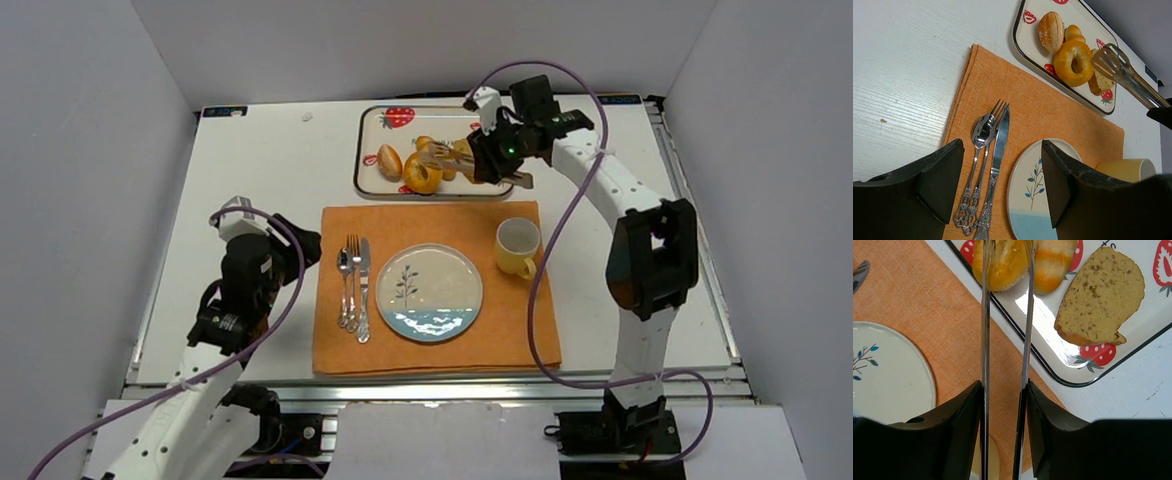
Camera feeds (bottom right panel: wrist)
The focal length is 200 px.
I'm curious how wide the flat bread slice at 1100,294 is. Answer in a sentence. I'd put it at 0.086 meters.
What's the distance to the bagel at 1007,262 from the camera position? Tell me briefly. 0.210 meters or so.
